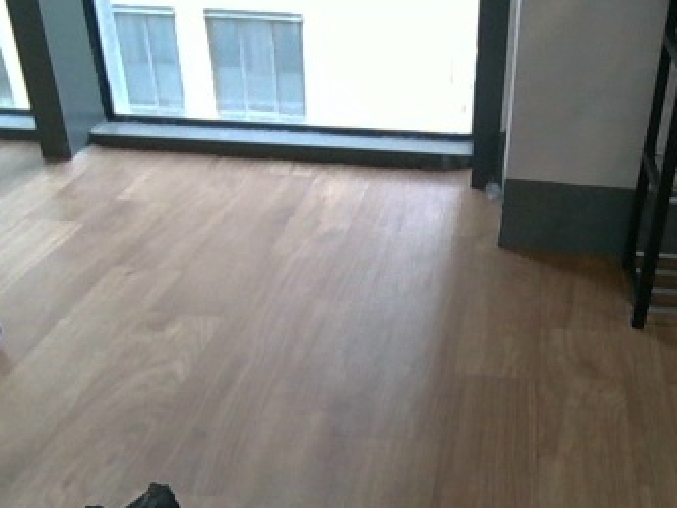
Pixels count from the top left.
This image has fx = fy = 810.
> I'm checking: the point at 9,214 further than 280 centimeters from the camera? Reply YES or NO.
NO.
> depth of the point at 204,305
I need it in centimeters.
Approximately 116.2 centimeters.
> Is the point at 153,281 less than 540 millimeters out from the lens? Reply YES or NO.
NO.
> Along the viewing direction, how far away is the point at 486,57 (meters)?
It's 1.414 meters away.
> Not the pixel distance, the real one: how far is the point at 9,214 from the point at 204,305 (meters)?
Just about 0.497 meters.
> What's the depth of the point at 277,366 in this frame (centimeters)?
It's 101.9 centimeters away.
